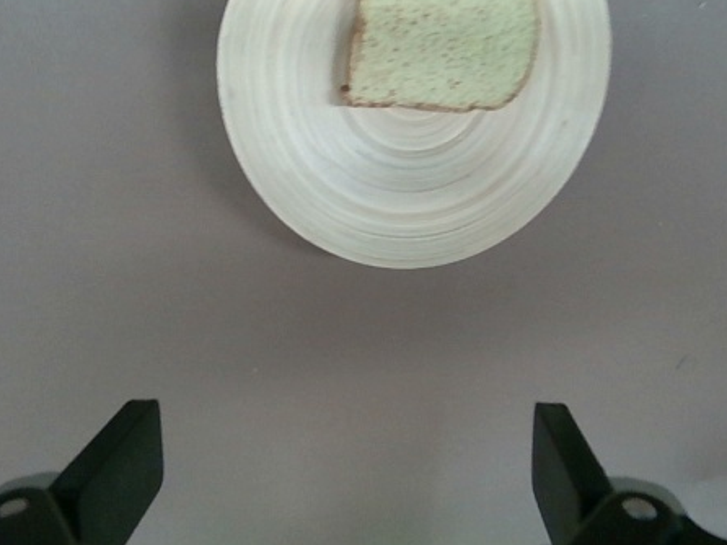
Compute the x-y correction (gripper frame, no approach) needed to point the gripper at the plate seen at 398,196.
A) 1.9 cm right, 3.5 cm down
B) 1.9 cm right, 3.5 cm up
B)

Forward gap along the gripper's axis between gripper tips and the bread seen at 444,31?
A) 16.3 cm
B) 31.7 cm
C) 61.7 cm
B)

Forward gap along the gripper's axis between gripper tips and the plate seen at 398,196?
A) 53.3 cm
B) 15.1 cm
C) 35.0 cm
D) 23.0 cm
C)

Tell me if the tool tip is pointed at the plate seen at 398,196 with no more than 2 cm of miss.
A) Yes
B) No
B)

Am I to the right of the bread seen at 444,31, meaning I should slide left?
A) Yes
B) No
B)

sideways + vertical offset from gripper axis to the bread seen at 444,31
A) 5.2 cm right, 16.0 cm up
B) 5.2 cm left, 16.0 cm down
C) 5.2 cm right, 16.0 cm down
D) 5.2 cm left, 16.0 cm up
A)

